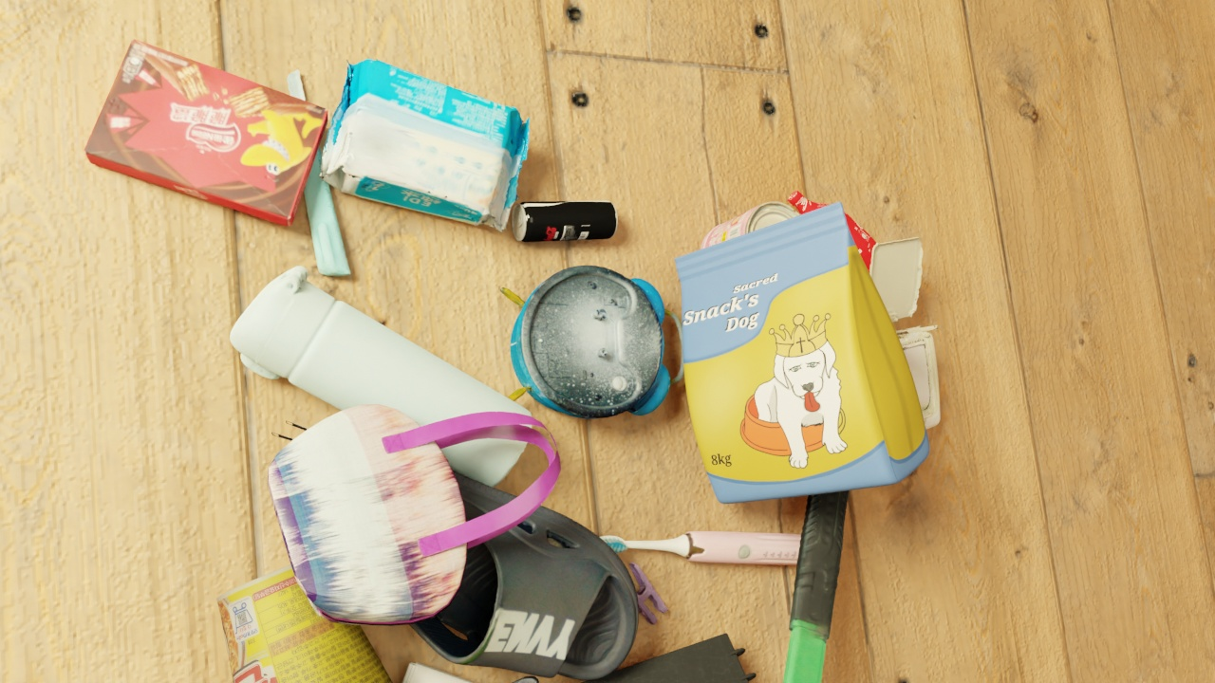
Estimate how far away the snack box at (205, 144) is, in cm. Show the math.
Opposite edges: (106, 100), (308, 172)
Real span parallel to the image plane ~ 14.8 cm
Span in pixels = sqrt((308 - 106)**2 + (172 - 100)**2) = 214 px
Focal length ~ 870 px
Distance = focal length * real span / span in pixels = 870 * 14.8 / 214 = 60.2 cm
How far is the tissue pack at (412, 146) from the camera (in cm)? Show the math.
Opposite edges: (330, 119), (520, 173)
Real span parallel to the image plane ~ 14.6 cm
Span in pixels = sqrt((520 - 330)**2 + (173 - 119)**2) = 198 px
Distance = focal length * real span / span in pixels = 870 * 14.6 / 198 = 64.2 cm
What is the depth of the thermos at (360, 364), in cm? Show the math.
Opposite edges: (250, 303), (512, 470)
Real span parallel to the image plane ~ 21.6 cm
Span in pixels = sqrt((512 - 250)**2 + (470 - 303)**2) = 311 px
Distance = focal length * real span / span in pixels = 870 * 21.6 / 311 = 60.4 cm
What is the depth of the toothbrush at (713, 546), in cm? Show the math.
Opposite edges: (606, 543), (799, 550)
Real span parallel to the image plane ~ 16.0 cm
Span in pixels = sqrt((799 - 606)**2 + (550 - 543)**2) = 193 px
Distance = focal length * real span / span in pixels = 870 * 16.0 / 193 = 72.1 cm
